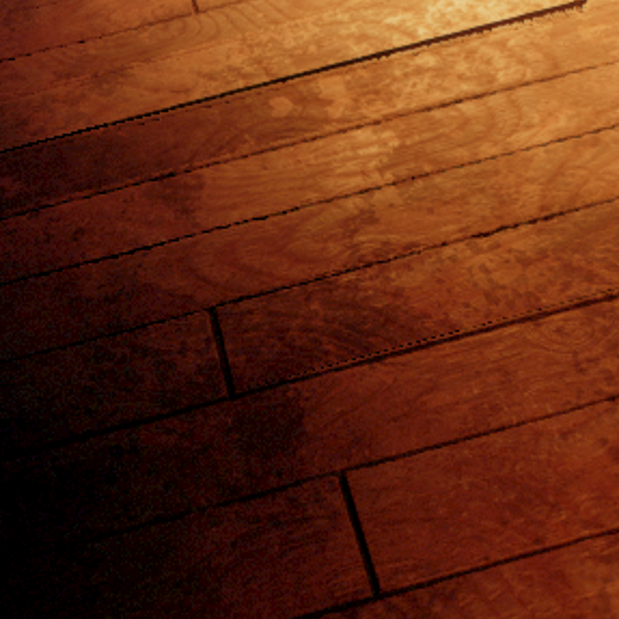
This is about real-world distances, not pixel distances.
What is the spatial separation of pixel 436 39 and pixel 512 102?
35 centimetres

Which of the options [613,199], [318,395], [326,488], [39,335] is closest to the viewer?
[326,488]

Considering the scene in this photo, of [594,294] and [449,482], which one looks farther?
[594,294]

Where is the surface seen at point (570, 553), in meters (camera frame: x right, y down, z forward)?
(0.51, 0.48, 1.48)

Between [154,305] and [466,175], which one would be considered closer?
[154,305]

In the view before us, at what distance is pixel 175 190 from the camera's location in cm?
198

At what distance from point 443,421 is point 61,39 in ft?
6.10

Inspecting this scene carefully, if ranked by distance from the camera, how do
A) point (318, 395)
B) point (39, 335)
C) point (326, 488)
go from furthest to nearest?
1. point (39, 335)
2. point (318, 395)
3. point (326, 488)

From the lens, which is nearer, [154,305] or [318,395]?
[318,395]

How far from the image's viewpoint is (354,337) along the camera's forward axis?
5.65 feet

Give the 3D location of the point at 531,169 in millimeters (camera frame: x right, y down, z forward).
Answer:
(611, -398, 1963)

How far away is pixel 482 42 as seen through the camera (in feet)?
7.31

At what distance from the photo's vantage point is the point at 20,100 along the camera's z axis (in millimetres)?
2193

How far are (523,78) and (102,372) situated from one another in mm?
1520

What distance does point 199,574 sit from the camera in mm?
1472

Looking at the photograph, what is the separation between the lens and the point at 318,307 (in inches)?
69.6

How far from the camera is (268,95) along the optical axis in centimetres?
216

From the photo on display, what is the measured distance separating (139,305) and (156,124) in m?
0.66

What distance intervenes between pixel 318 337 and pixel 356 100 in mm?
835

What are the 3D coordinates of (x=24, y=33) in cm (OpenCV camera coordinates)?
(-105, -102, 238)

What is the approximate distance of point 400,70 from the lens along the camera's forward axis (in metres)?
2.18

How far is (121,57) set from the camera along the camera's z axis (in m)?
2.29

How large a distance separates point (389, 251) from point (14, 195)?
1132 mm
